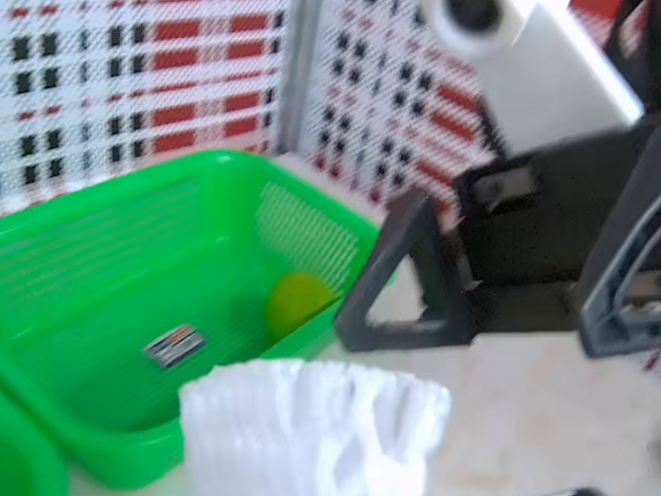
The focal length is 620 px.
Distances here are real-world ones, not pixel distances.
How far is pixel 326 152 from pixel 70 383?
0.56 meters

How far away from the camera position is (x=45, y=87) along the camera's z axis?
68.3 centimetres

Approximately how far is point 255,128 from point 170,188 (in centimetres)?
33.3

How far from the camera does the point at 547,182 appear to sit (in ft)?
0.78

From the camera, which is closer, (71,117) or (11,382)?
(11,382)

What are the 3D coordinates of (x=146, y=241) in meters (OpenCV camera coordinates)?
(-0.190, -0.004, 0.652)

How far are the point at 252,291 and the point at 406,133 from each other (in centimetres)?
34.0

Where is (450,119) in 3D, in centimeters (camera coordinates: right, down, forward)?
(15.7, -15.2, 83.7)

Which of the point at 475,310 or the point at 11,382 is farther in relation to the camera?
the point at 11,382

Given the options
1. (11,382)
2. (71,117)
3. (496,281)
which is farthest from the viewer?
(71,117)

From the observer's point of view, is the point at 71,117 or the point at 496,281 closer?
the point at 496,281

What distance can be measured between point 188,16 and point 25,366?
44.2cm

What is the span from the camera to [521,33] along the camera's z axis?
0.22m

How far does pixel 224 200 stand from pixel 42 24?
0.24 metres

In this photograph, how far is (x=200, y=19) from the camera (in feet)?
2.61

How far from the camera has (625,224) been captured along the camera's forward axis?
0.17 m

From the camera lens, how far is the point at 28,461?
36.4 cm

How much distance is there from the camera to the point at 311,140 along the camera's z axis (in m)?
0.99

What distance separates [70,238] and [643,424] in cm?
60.6

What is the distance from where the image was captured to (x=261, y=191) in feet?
2.35

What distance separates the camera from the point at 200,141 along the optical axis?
2.951ft

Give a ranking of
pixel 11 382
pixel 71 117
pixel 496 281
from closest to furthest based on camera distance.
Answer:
pixel 496 281
pixel 11 382
pixel 71 117

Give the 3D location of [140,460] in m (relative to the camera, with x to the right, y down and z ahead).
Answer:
(-0.126, 0.133, 0.405)
